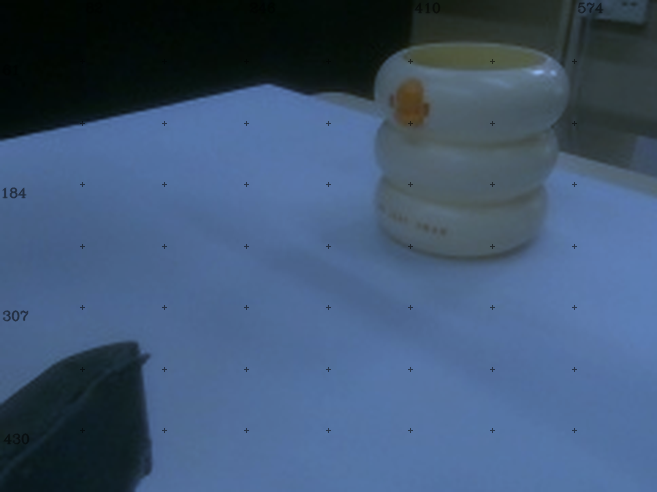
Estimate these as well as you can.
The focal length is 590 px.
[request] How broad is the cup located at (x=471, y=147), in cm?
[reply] Somewhere near 9.7 cm.
